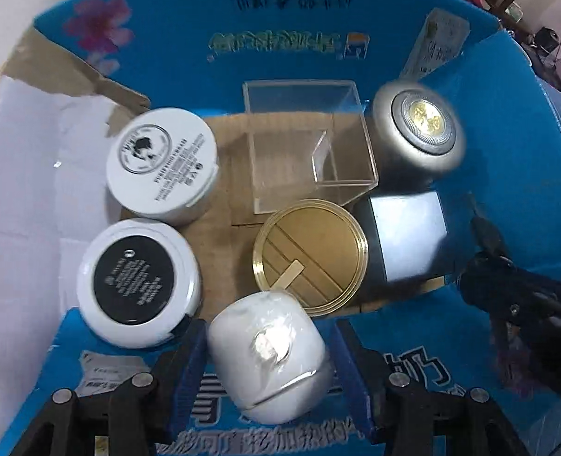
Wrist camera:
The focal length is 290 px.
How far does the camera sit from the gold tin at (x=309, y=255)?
~0.15 metres
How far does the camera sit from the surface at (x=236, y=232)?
~0.18 metres
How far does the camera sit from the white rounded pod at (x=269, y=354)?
~0.09 metres
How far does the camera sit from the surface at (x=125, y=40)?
~0.13 metres
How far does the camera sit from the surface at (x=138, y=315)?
~0.13 metres
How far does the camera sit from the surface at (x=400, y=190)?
~0.16 metres
